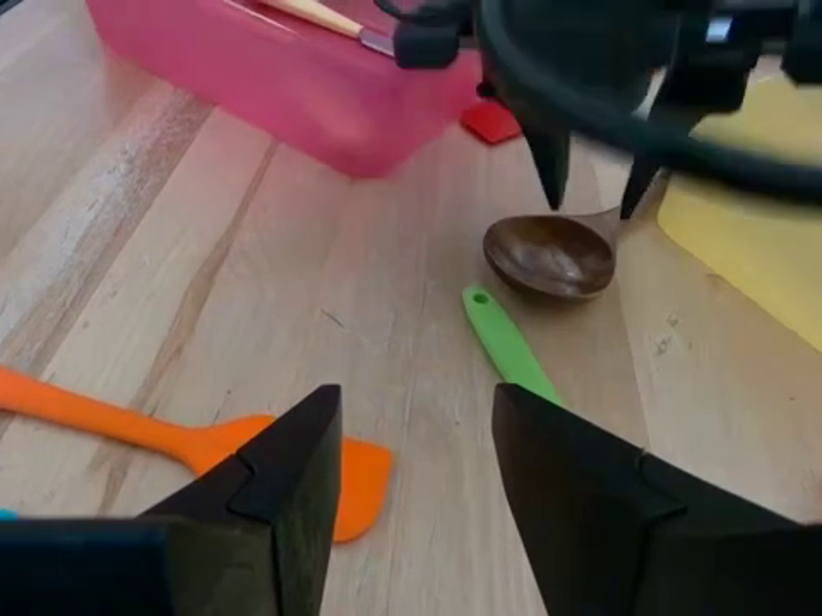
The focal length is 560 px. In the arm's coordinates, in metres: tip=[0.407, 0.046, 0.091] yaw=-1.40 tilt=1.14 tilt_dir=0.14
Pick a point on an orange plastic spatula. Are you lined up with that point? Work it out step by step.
Orange plastic spatula: pixel (69, 402)
Where the gripper would land if lowered straight down: (376, 571)
Gap right in the image ≈ -0.110 m
Gap up in the image ≈ 0.050 m
Image right, in the arm's axes = (cos(yaw), sin(yaw)) = (cos(-1.40), sin(-1.40)) = (0.170, -0.985)
Image up, in the arm's axes = (-sin(yaw), cos(yaw)) = (0.985, 0.170)
Move = gap right × image right + gap up × image up = -0.110 × (0.170, -0.985) + 0.050 × (0.985, 0.170) = (0.031, 0.117) m
Goal = tip + move = (0.407, 0.046) + (0.031, 0.117) = (0.438, 0.163) m
Distance to move = √(0.031² + 0.117²) = 0.121 m
Lined up (within 0.02 m)? 0.121 ≥ 0.02, so no
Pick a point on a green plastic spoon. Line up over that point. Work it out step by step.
Green plastic spoon: pixel (509, 349)
Where the gripper would land if lowered straight down: (376, 571)
Gap right in the image ≈ 0.055 m
Gap up in the image ≈ 0.085 m
Image right, in the arm's axes = (cos(yaw), sin(yaw)) = (cos(-1.40), sin(-1.40)) = (0.170, -0.985)
Image up, in the arm's axes = (-sin(yaw), cos(yaw)) = (0.985, 0.170)
Move = gap right × image right + gap up × image up = 0.055 × (0.170, -0.985) + 0.085 × (0.985, 0.170) = (0.093, -0.040) m
Goal = tip + move = (0.407, 0.046) + (0.093, -0.040) = (0.500, 0.006) m
Distance to move = √(0.093² + (-0.040)²) = 0.101 m
Lined up to begin with (within 0.02 m)? 0.101 ≥ 0.02, so no
